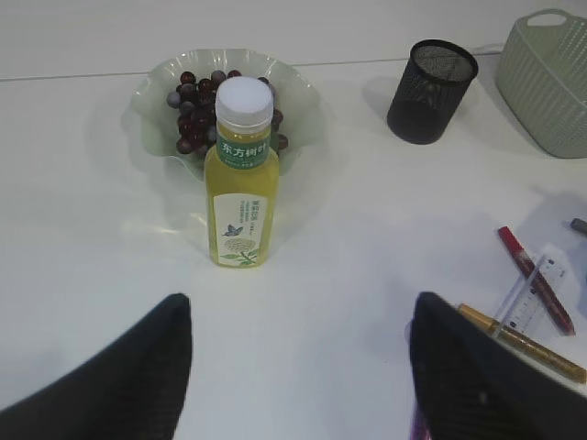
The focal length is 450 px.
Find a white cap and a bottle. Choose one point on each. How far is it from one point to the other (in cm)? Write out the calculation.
White cap: pixel (243, 96), depth ≈ 31.2 cm
Bottle: pixel (241, 167), depth ≈ 34.6 cm
Gap across the image ≈ 4.6 cm
Depth gap = 34.6 - 31.2 = 3.4 cm
Distance = √(gap across the image² + depth gap²) = √(4.6² + 3.4²) = 5.7 cm
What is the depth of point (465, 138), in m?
0.618
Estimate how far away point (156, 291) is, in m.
0.436
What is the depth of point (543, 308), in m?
0.473
